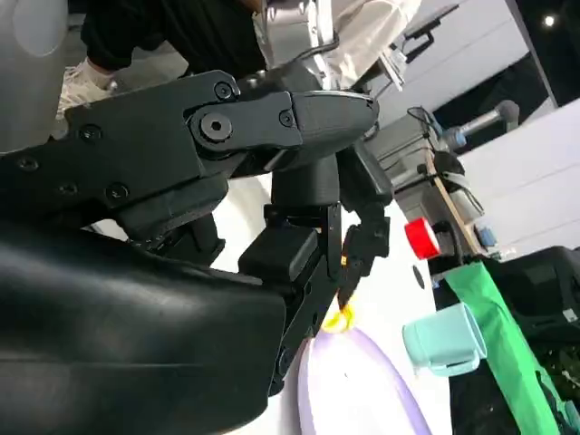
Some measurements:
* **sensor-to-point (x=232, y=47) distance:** 755 mm.
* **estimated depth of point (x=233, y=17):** 726 mm.
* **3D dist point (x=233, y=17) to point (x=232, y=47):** 57 mm.
